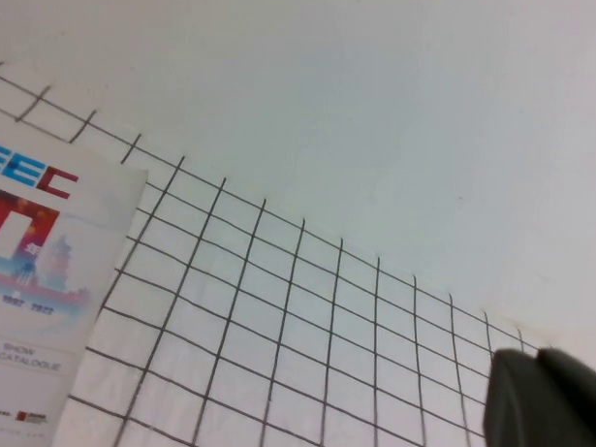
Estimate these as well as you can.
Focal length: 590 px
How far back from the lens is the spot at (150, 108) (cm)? It's 58.8 centimeters away.
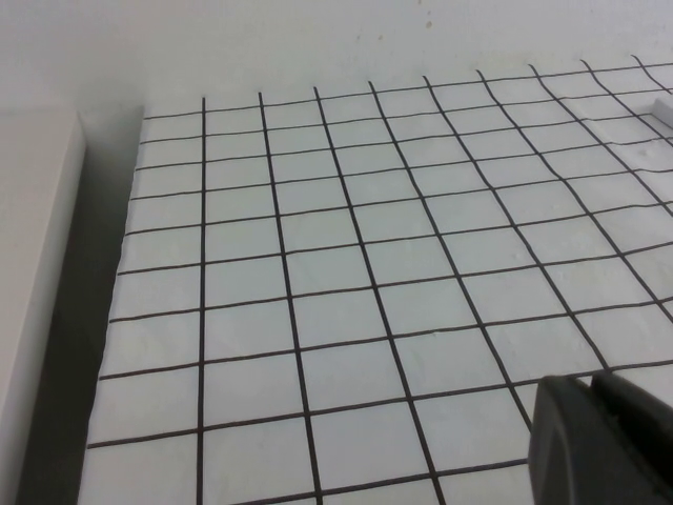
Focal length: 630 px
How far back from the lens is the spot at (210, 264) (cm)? It's 39.1 centimeters away.
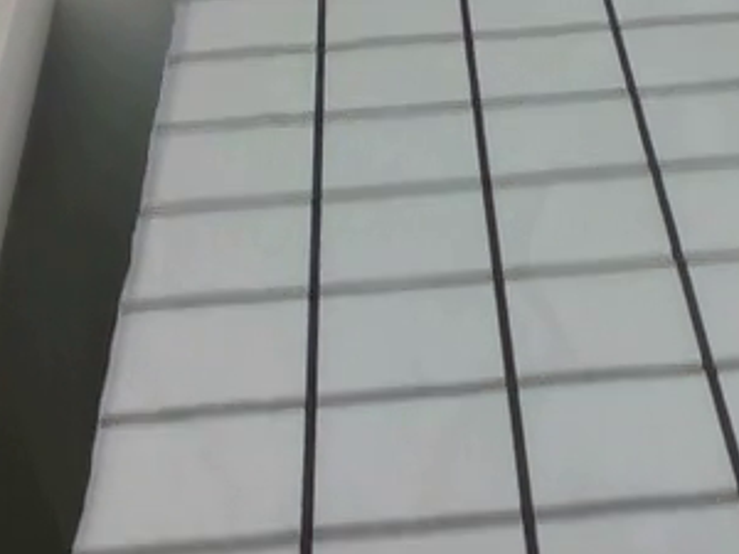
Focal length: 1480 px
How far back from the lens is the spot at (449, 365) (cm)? It's 37.7 centimeters away.
